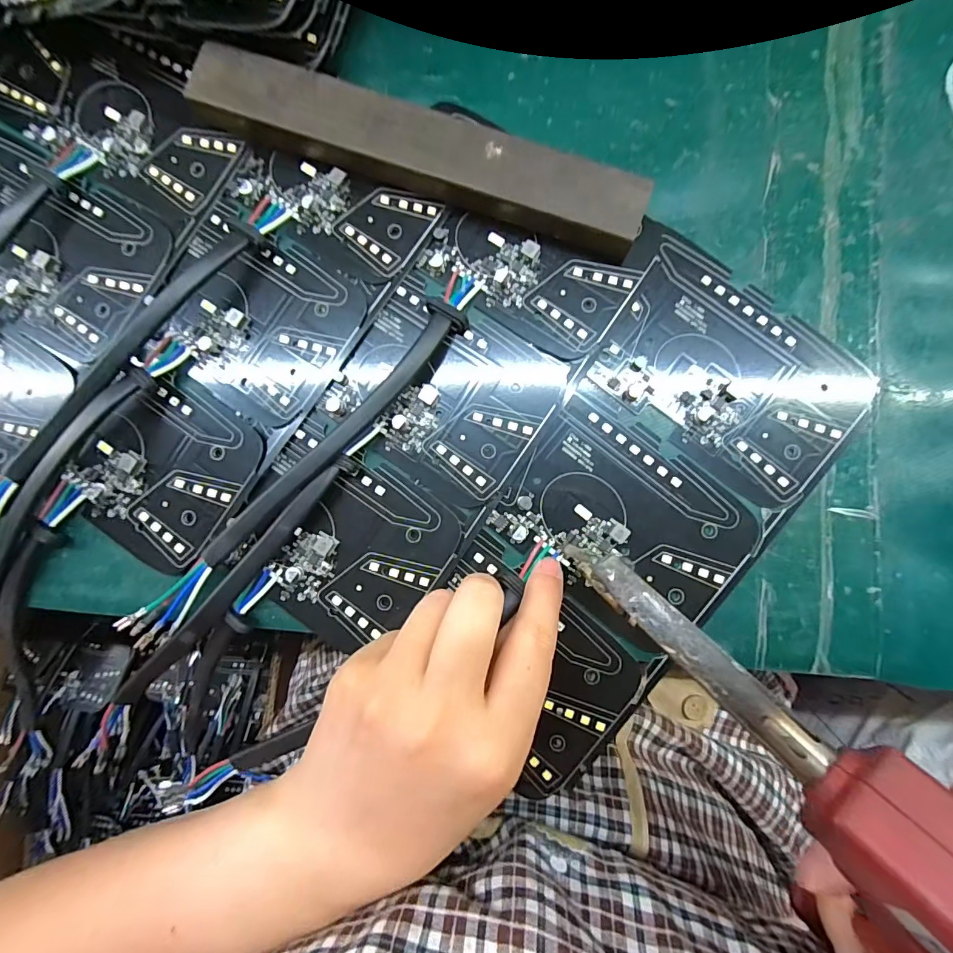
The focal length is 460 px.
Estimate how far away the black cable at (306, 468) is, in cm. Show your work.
Edge pixels: (479, 283), (140, 632)
Physical span ≈ 21.3 cm
Apparent span = √((479 − 140)² + (632 − 283)²) = 487 px
Distance from the camera = focal length × physical span ÷ apparent span = 460 × 21.3 ÷ 487 = 20.1 cm
